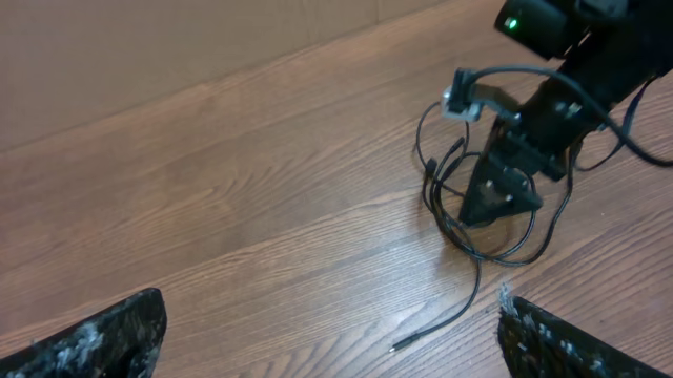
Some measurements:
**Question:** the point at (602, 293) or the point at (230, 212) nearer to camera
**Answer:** It looks like the point at (602, 293) is nearer.

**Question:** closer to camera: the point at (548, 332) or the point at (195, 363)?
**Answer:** The point at (548, 332) is closer to the camera.

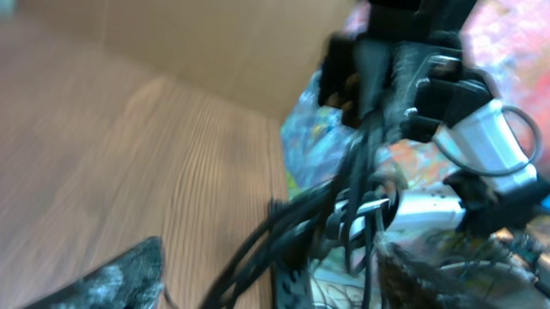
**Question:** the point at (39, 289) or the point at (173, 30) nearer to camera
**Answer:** It looks like the point at (39, 289) is nearer.

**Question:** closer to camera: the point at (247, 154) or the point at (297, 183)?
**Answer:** The point at (247, 154) is closer to the camera.

